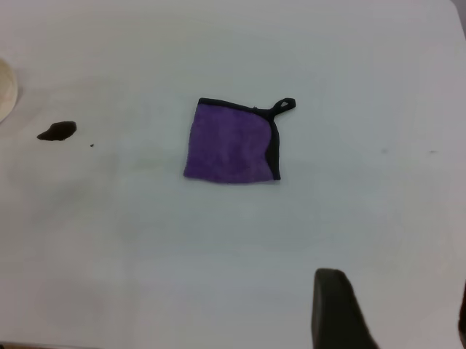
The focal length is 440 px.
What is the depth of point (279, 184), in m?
0.539
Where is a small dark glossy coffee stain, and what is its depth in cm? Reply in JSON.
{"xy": [62, 130], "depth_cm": 58.1}
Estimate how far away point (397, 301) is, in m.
0.468
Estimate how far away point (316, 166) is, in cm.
55.1
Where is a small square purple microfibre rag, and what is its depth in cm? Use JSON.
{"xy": [234, 137], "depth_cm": 57.0}
